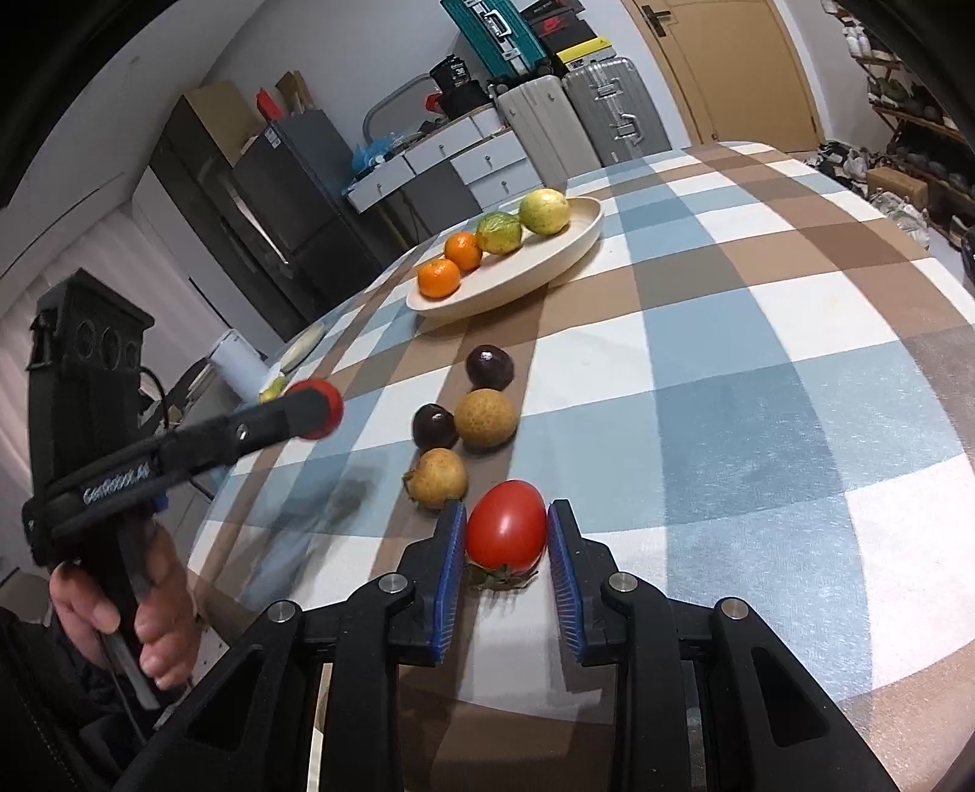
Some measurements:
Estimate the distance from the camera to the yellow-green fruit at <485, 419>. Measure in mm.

Maybe 163 mm.

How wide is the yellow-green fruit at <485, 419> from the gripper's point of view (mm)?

The yellow-green fruit at <485, 419>: about 27 mm.

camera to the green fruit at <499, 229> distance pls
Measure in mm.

Depth: 321 mm.

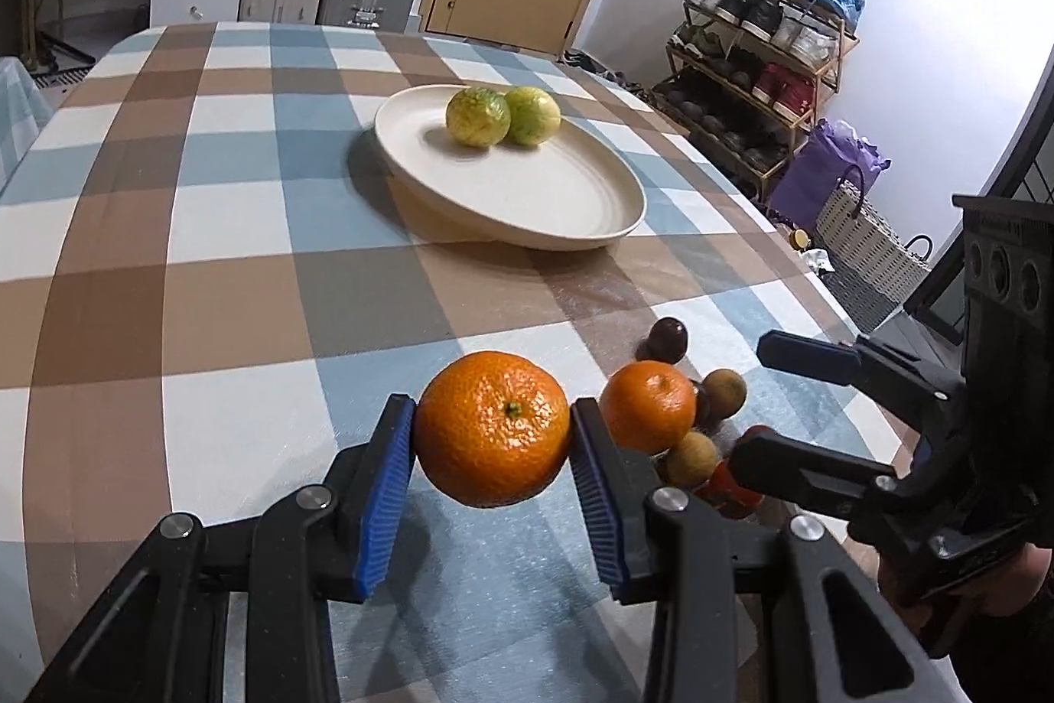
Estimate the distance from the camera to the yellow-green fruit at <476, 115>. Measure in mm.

Maybe 314 mm.

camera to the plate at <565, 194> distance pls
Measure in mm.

Depth: 341 mm.

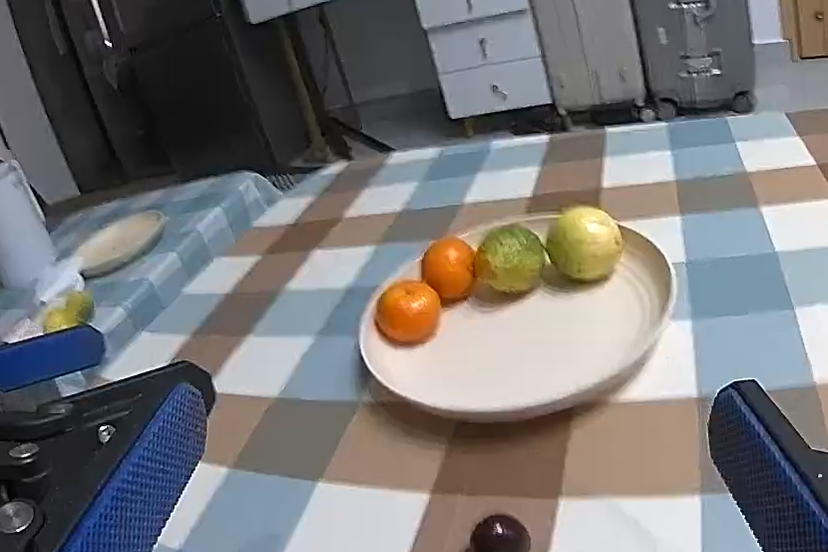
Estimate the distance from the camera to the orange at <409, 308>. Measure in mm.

Maybe 383 mm.

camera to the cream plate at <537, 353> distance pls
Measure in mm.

Depth: 356 mm.

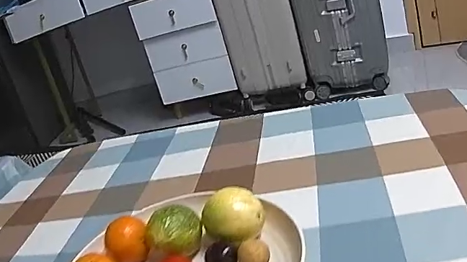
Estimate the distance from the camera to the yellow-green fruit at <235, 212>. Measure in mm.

Maybe 340 mm.

